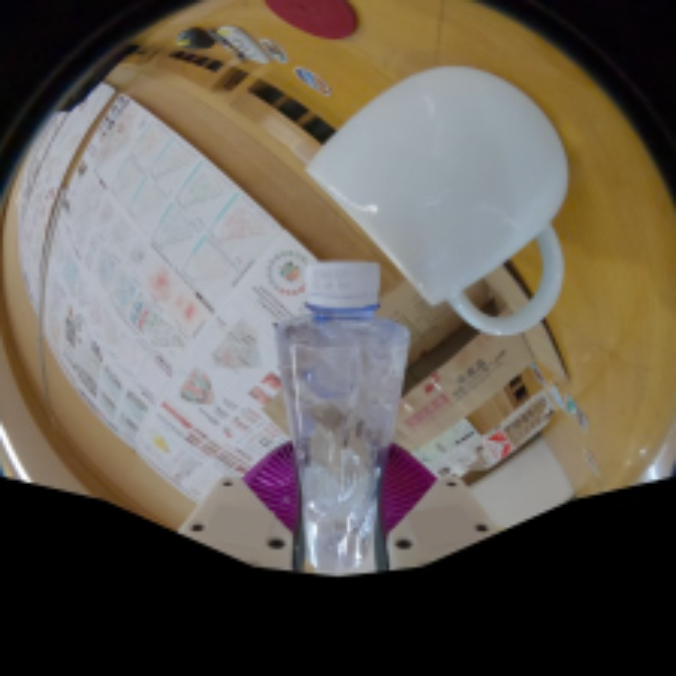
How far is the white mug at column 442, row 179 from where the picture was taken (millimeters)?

66

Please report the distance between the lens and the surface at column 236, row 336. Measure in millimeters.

550

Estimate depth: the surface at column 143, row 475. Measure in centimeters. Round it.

90

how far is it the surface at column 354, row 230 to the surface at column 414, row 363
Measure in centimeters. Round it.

27

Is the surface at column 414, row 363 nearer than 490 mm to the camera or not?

yep

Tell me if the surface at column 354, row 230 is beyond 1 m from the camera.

nope

